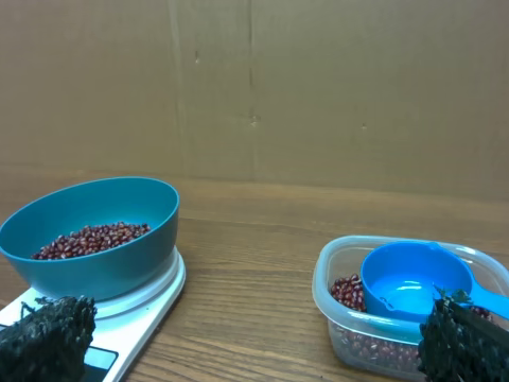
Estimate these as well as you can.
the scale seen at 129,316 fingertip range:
10.6 inches.
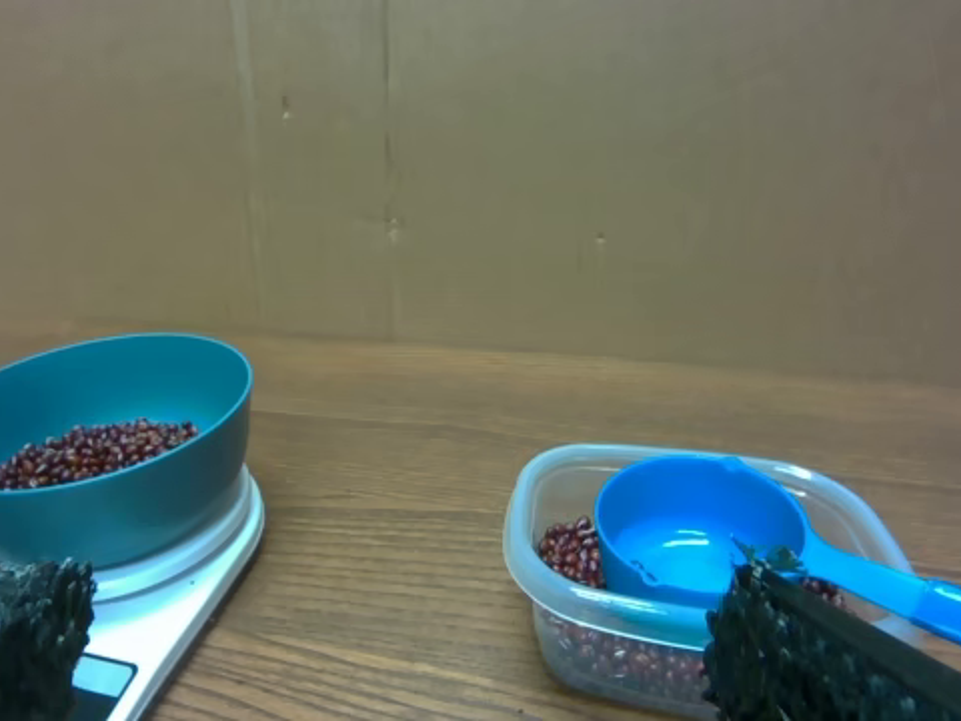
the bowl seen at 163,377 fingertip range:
14.2 inches.
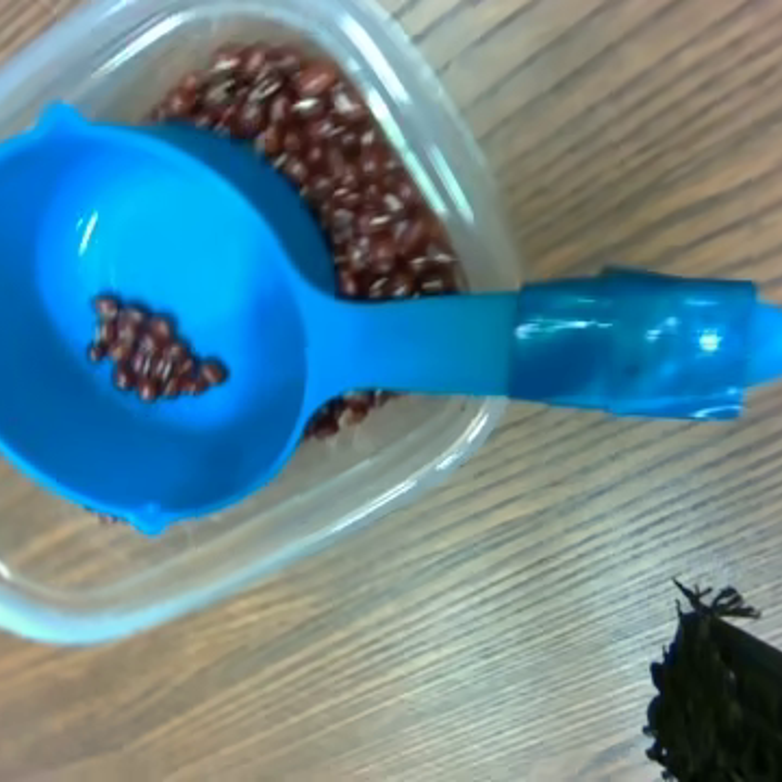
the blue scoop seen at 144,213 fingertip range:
4.8 inches.
